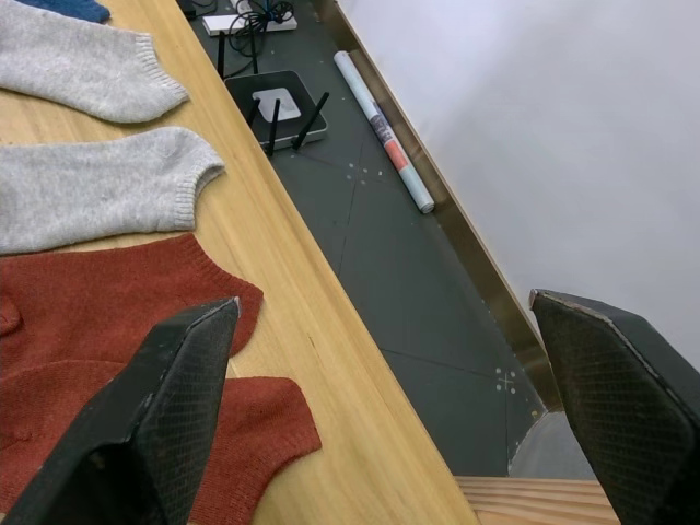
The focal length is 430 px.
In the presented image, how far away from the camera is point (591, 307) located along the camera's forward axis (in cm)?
8.2

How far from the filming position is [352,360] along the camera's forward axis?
1.017ft

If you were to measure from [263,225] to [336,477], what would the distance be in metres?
0.190

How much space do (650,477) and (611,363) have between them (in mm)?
17

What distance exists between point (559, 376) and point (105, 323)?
0.834 ft

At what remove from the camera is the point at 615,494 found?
2.86 inches

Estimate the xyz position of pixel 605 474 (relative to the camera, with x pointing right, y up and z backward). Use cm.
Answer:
(4.5, -3.8, -7.5)

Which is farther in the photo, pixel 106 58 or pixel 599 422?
pixel 106 58

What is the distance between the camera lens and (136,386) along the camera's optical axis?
0.063 metres

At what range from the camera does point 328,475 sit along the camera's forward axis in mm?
266

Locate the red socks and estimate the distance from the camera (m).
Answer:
(109, 295), 0.266 m

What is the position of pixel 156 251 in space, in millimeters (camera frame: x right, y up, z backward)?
(-136, 6, -296)

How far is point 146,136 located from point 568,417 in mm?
351

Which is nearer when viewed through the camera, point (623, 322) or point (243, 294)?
point (623, 322)

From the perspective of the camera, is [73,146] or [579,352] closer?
[579,352]

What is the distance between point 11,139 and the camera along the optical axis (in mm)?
302

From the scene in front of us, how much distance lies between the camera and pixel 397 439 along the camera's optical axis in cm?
29.3

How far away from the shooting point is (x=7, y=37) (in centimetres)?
33.3
